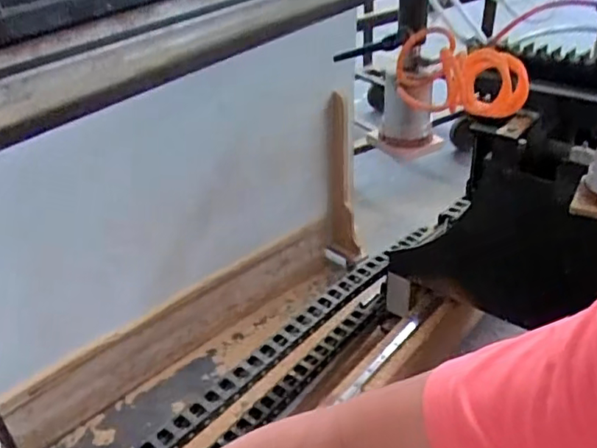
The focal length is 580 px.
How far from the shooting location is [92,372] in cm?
157.9

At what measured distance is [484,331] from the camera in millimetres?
1985

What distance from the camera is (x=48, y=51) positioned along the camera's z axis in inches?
9.43

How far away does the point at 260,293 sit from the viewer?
2003 millimetres

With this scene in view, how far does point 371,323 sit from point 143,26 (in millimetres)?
1609

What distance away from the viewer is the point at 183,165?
4.716ft

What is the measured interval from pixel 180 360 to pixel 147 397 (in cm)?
17.2

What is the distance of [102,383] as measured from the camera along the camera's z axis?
5.298 feet

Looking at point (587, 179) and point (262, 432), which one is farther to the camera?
point (587, 179)

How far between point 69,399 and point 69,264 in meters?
0.38

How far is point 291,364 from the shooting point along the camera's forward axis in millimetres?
1609

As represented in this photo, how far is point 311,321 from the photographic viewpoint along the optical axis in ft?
4.98

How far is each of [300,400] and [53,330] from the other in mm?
737

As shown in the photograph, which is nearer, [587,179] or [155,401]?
[587,179]

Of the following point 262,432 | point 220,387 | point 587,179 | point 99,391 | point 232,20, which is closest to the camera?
point 232,20

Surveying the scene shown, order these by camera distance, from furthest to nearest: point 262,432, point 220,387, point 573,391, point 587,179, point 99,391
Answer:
point 99,391, point 220,387, point 587,179, point 262,432, point 573,391

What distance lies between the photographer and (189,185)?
1.56m

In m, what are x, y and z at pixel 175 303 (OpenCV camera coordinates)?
(-0.372, 0.241, 1.749)

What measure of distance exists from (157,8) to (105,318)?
5.303 feet

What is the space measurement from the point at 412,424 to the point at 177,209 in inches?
52.84

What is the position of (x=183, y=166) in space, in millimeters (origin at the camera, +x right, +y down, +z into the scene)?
(-286, -143, 1442)

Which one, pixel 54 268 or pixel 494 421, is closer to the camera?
pixel 494 421

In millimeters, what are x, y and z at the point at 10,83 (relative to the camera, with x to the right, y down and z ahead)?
(-116, -57, 232)
